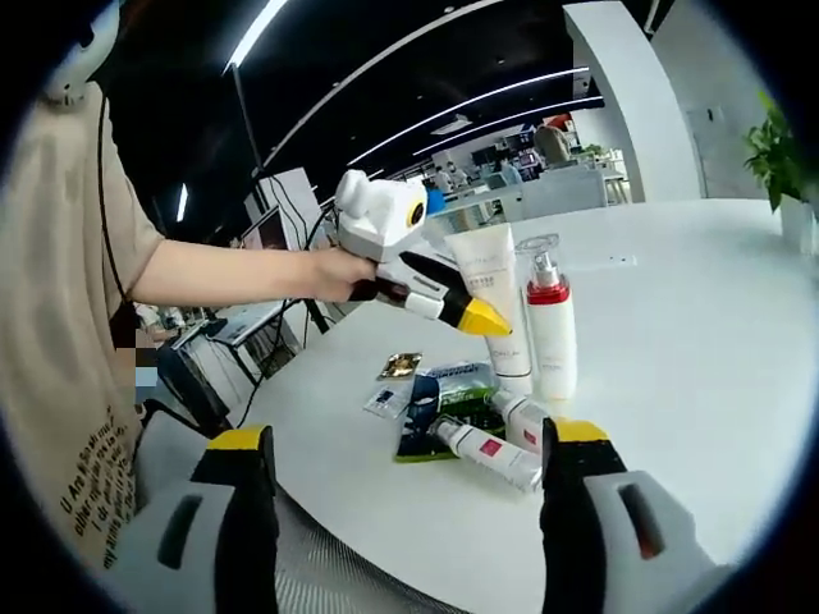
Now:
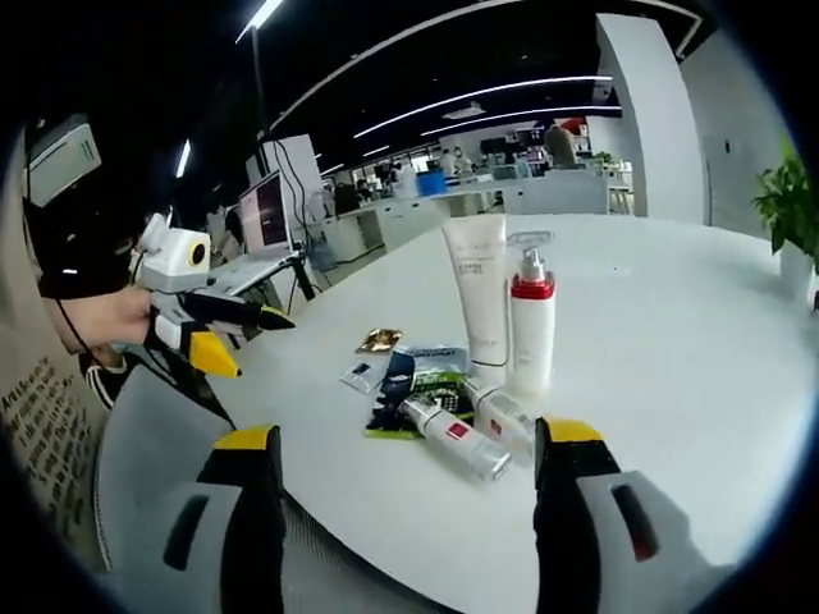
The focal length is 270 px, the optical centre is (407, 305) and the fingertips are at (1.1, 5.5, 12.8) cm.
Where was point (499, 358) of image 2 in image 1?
[523, 368]
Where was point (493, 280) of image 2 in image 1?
[506, 291]
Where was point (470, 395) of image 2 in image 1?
[499, 409]
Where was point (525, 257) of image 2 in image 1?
[536, 263]
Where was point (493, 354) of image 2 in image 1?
[516, 365]
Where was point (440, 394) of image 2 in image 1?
[469, 412]
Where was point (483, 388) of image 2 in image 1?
[511, 400]
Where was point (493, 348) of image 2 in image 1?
[515, 359]
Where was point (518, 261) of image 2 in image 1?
[530, 268]
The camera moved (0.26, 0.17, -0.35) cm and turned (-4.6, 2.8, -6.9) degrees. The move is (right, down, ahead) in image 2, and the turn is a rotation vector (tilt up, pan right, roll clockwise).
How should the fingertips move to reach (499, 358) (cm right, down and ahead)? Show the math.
Match in image 1: (523, 368)
Lens distortion: small
Corrected for the turn = (523, 368) rotated by (4.6, -2.8, 6.9) degrees = (499, 357)
Shift in y = 357 − 358 = -1 px, too small to triangulate
Depth by eye ≈ 26.6 cm
Right of the camera ≈ 9.6 cm
Down from the camera ≈ 5.5 cm
Offset = (right, down, depth) − fingertips = (9.6, 5.5, 26.6) − (1.1, 5.5, 12.8) = (8.5, 0.0, 13.8) cm
Between the fingers? no
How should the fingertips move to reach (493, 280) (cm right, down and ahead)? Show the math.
Match in image 1: (506, 291)
Lens distortion: small
Corrected for the turn = (506, 291) rotated by (4.6, -2.8, 6.9) degrees = (494, 281)
Shift in x = 494 − 493 = 1 px, too small to triangulate
Depth by eye ≈ 23.2 cm
Right of the camera ≈ 7.7 cm
Down from the camera ≈ -2.2 cm
Offset = (right, down, depth) − fingertips = (7.7, -2.2, 23.2) − (1.1, 5.5, 12.8) = (6.6, -7.7, 10.4) cm
Between the fingers? no
